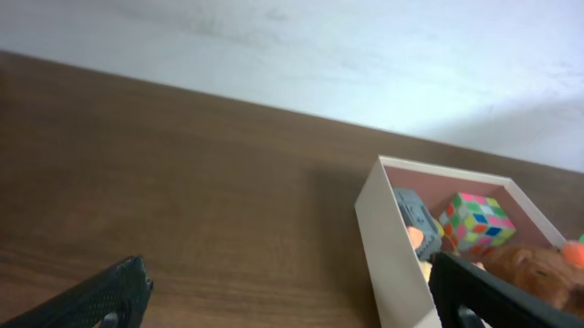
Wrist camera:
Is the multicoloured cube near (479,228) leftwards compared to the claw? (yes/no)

no

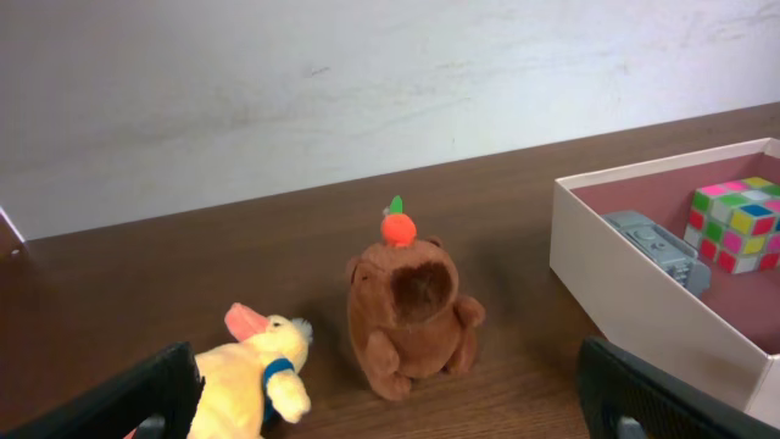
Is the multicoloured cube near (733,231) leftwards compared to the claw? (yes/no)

no

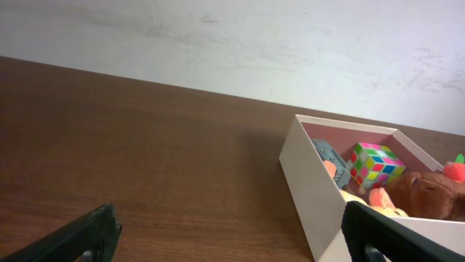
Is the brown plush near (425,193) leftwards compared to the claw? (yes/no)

no

